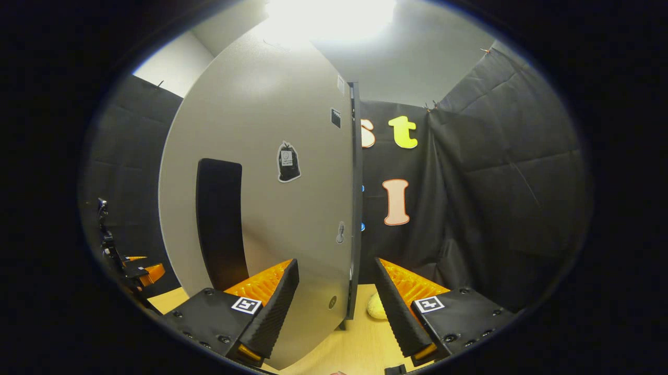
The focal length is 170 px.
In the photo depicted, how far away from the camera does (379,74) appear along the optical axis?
971 millimetres

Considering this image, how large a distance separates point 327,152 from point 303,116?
8.8 centimetres

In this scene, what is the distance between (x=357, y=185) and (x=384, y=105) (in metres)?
1.04

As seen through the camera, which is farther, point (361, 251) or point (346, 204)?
point (361, 251)

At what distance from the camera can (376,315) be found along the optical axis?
44.2cm

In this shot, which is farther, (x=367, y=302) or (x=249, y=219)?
(x=367, y=302)

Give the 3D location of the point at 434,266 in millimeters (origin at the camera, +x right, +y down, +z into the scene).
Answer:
(688, 590, 887)

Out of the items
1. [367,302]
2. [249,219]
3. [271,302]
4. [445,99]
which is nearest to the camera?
[271,302]

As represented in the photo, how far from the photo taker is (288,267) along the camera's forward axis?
13.0cm

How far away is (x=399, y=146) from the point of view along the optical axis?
1.02 metres

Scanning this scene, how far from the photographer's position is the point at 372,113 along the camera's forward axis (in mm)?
1056

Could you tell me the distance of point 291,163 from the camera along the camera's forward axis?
209 mm

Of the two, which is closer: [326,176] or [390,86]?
[326,176]

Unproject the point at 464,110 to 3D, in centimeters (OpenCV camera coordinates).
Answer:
(71.5, -50.7, 60.2)

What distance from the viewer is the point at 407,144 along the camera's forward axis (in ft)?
3.38

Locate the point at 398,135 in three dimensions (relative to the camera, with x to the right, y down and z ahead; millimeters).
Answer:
(446, -439, 1032)

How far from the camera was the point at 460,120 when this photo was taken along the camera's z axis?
0.67 m

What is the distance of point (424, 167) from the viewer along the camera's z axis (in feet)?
3.34

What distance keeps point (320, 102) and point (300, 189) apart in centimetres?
19.4

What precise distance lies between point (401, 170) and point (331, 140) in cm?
83.2

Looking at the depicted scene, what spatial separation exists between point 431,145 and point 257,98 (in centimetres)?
120.4

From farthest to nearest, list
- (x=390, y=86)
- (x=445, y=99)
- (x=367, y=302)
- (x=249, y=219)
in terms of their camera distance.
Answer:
1. (x=390, y=86)
2. (x=445, y=99)
3. (x=367, y=302)
4. (x=249, y=219)

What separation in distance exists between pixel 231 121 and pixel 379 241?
1.03 m
